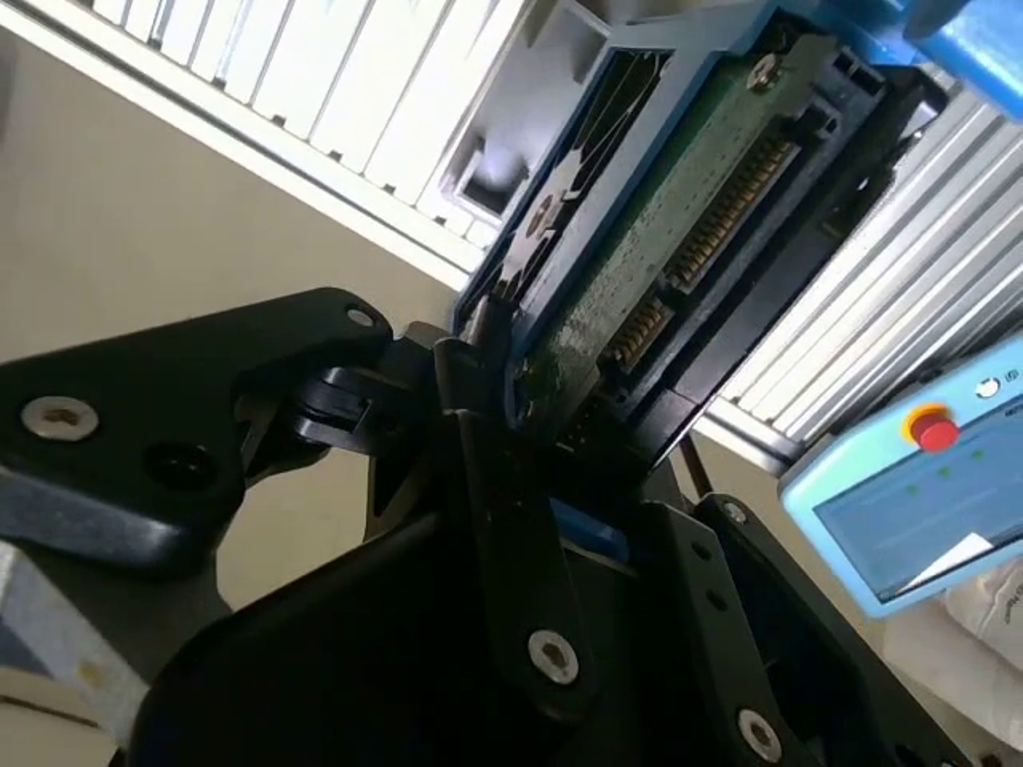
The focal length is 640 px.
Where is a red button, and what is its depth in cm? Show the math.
Position in the image: (932, 430)
Opposite edges: (919, 416), (950, 447)
Apparent span = √((950 − 919)² + (447 − 416)²) = 44 px
Real span ≈ 3.1 cm
Distance from the camera = focal length × real span ÷ apparent span = 640 × 3.1 ÷ 44 = 45.1 cm
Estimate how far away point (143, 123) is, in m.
1.16
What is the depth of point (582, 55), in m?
0.38
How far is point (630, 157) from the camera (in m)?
0.13
